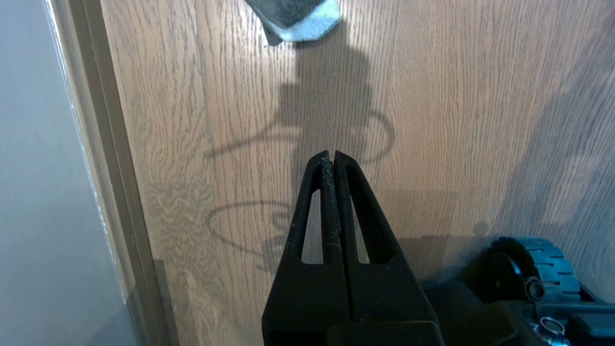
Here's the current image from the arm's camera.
Work out how far the spot at <489, 205> is from the spot at <222, 49>. (in millimetres) Answer in JSON.
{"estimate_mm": 465}
Next, the distance between the cloth at <296, 15> and the spot at <75, 170>. (in millimetres) Answer in JSON.
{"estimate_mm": 322}
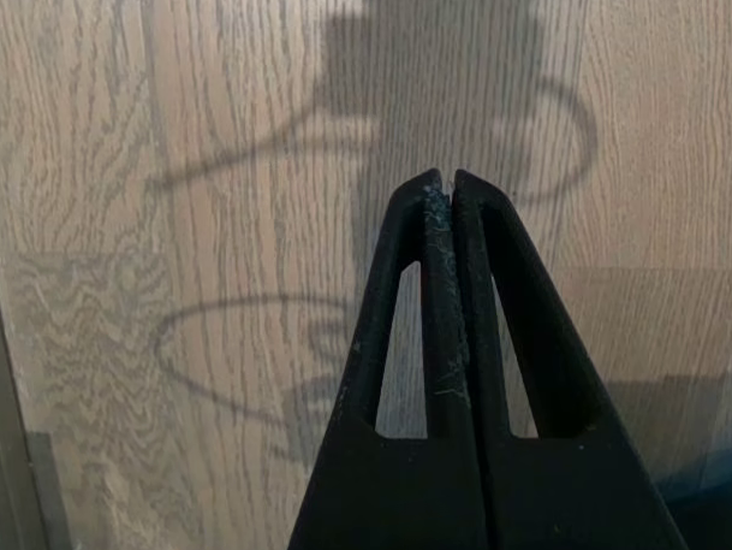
Work out how far the spot at <391, 143> is from the spot at <578, 66>. (in millimetres) Answer in JSON.
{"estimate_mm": 121}
Next, the distance between the spot at <668, 116> and the spot at <531, 66>. (in millimetres) Answer in JSON.
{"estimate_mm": 91}
